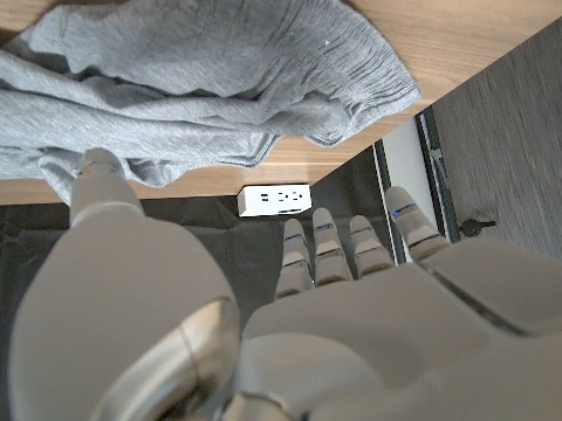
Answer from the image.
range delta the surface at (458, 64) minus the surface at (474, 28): 3.8 centimeters
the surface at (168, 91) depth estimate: 17.2 centimeters
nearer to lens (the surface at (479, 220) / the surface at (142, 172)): the surface at (142, 172)
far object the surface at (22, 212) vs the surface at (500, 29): the surface at (22, 212)
